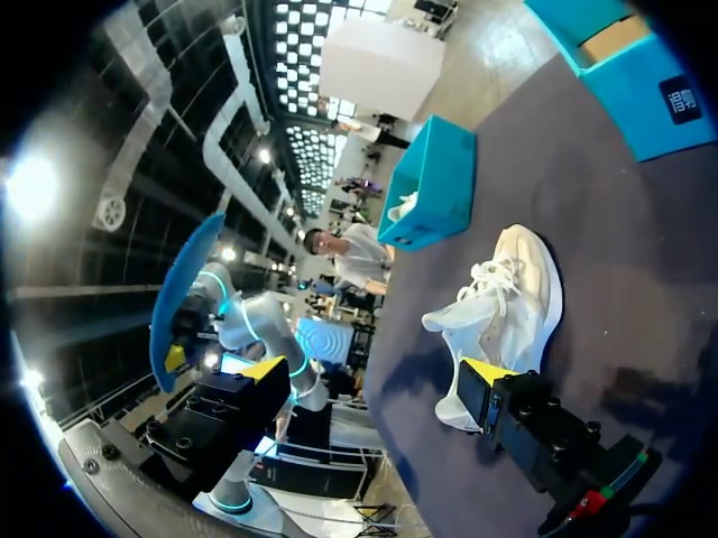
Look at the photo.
What's the distance from my viewpoint to the point at (302, 151)?
6.72 meters
What's the distance from my viewpoint to the shoe located at (505, 304)?
0.23 meters
What's the distance from my viewpoint to the point at (560, 304)?
0.22 meters
